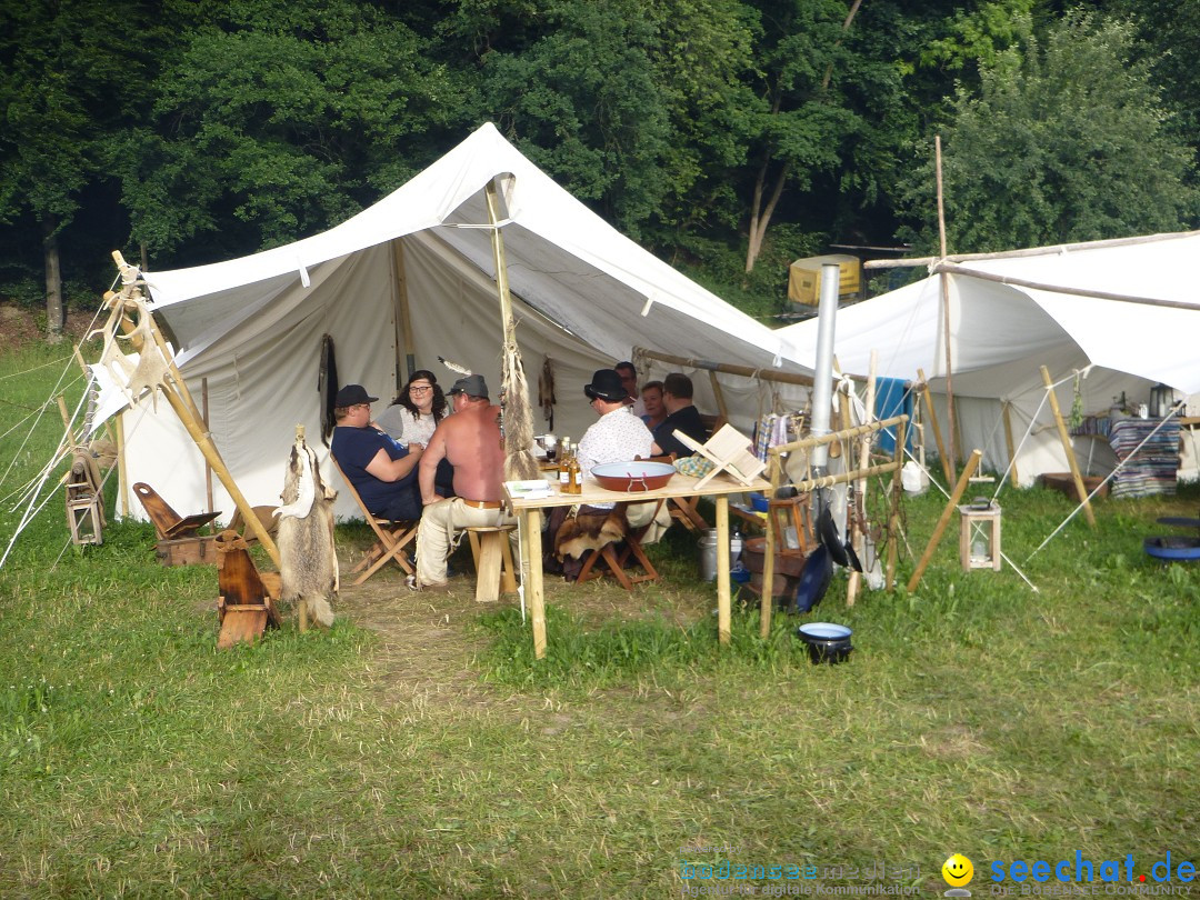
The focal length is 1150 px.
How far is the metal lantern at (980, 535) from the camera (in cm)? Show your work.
Edges: (978, 499), (979, 569)
Actual size ≈ 32.9 cm
Apparent size = √((979 − 978)² + (569 − 499)²) = 70 px
Distance from the camera = focal length × actual size / apparent size = 1150 × 32.9 / 70 = 540.5 cm
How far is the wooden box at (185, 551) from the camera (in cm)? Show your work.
Edges: (156, 553), (215, 549)
Actual size ≈ 31.6 cm
Apparent size = √((215 − 156)² + (553 − 549)²) = 59 px
Distance from the camera = focal length × actual size / apparent size = 1150 × 31.6 / 59 = 615.9 cm
